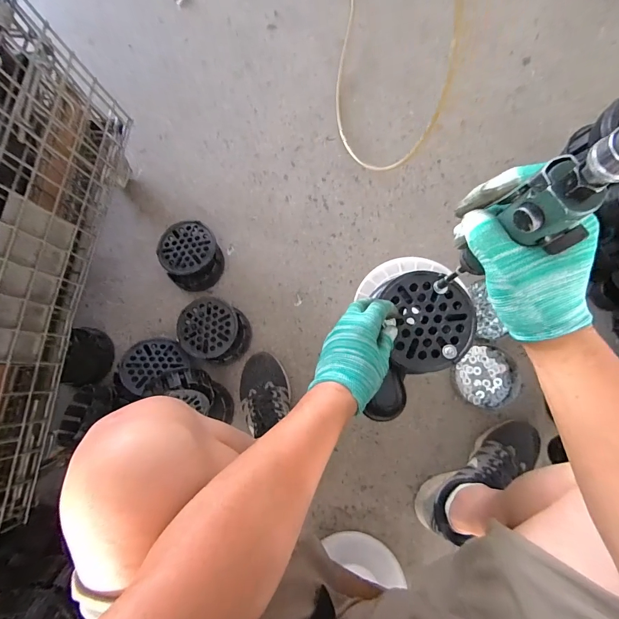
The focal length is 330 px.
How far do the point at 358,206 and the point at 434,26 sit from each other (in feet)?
1.812

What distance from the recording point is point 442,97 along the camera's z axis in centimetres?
83.4

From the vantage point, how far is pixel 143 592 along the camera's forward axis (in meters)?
0.181

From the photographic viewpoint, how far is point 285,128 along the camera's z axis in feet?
2.785

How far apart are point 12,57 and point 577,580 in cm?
90.2

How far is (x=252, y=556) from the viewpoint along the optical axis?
0.723 ft

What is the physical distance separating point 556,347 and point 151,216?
856 millimetres

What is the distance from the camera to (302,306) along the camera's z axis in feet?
2.523

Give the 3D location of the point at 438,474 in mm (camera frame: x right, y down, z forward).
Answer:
(270, 345, 693)

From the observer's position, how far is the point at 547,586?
0.311 metres

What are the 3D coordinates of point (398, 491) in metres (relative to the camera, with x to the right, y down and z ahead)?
(0.187, 0.383, 0.697)

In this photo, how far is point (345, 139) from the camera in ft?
2.670

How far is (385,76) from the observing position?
2.819 feet

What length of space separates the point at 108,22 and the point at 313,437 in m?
1.254

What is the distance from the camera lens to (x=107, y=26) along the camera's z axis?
93.1 cm

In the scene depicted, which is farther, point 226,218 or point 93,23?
point 93,23

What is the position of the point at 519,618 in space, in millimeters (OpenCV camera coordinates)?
(201, 296, 318)

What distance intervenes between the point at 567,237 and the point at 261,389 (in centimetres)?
57.4

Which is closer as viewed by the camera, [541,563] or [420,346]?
[541,563]

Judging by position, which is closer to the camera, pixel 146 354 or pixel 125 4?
pixel 146 354

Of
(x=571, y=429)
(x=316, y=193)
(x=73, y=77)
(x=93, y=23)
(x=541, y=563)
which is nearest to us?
(x=571, y=429)

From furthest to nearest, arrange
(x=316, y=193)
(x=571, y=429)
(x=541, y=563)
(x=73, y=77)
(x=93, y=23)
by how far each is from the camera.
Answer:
(x=93, y=23) > (x=316, y=193) > (x=73, y=77) > (x=541, y=563) > (x=571, y=429)

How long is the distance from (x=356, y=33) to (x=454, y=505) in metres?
1.124
